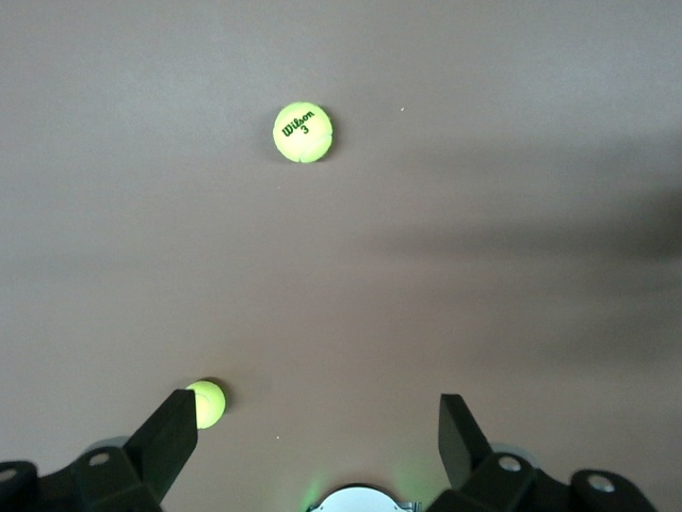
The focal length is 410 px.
What's the grasp width for the ball located at (302, 132)? 7 centimeters
So how far away from us is the ball located at (302, 132) in this picture? 46 centimeters
